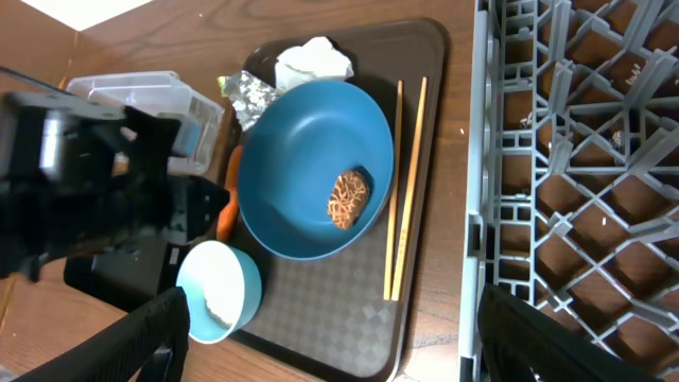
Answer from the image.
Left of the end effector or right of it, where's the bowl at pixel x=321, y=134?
Left.

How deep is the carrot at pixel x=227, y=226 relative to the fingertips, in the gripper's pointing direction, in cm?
33.5 cm.

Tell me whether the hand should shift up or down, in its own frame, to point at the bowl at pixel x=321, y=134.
Down.

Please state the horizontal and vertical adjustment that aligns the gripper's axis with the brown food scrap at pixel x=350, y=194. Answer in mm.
Right: 13 mm, down: 89 mm.

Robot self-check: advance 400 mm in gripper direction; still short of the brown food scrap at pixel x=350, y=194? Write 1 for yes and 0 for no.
0

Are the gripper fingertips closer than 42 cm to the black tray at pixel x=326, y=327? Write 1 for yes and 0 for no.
1

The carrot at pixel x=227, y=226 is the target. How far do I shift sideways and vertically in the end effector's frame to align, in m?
Left: 0.152 m, down: 0.171 m.

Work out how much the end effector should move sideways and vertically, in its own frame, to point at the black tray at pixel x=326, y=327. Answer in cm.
Left: 1.3 cm, down: 22.9 cm.

